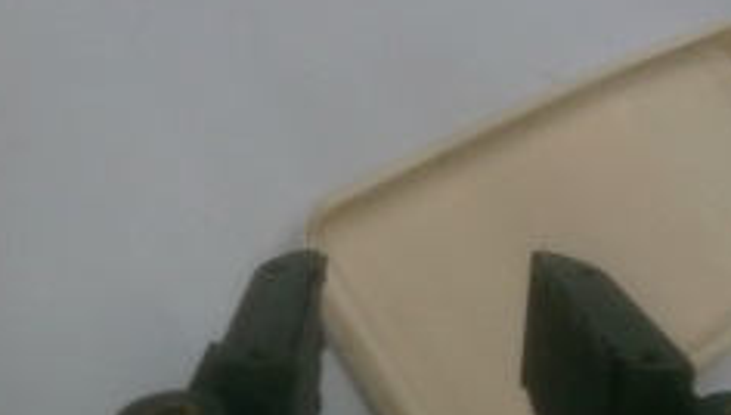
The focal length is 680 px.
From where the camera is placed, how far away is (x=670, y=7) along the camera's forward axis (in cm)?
23.3

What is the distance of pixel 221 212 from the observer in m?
0.171

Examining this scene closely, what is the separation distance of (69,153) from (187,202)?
3.3cm

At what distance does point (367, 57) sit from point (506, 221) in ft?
0.209

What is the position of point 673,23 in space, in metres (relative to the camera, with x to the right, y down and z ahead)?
(0.103, -0.062, 0.230)

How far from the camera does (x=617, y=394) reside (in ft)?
0.236

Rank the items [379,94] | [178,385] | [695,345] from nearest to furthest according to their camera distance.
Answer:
[178,385] < [695,345] < [379,94]

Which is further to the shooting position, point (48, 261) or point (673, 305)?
point (673, 305)

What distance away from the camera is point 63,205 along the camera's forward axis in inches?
6.49

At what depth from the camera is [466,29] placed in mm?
213

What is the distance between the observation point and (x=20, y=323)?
0.492ft

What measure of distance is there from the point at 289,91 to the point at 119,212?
2.27 inches

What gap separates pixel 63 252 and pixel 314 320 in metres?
0.097

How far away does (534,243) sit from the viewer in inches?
7.10

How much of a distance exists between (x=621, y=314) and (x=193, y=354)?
0.102m

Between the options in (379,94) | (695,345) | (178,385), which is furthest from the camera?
(379,94)

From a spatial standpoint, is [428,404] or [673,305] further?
[673,305]

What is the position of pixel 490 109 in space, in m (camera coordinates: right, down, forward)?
(0.037, -0.028, 0.200)

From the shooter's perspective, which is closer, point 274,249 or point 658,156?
point 274,249

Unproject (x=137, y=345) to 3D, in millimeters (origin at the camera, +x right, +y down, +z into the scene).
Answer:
(-52, 32, 152)

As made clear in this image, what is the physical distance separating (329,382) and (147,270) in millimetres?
51

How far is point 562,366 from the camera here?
87 millimetres

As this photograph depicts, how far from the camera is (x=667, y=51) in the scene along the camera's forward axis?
214 mm
